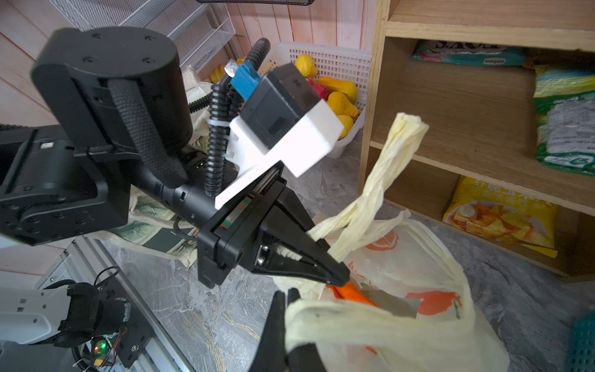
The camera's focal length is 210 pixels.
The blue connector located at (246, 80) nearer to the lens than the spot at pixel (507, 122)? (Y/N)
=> Y
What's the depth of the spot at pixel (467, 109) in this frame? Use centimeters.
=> 28.5 centimeters
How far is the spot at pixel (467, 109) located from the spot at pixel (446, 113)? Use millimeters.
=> 25 millimeters
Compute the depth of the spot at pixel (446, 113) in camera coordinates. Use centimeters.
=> 29.1 centimeters
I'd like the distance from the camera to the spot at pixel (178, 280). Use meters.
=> 0.472 meters
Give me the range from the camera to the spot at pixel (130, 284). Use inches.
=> 19.6 inches
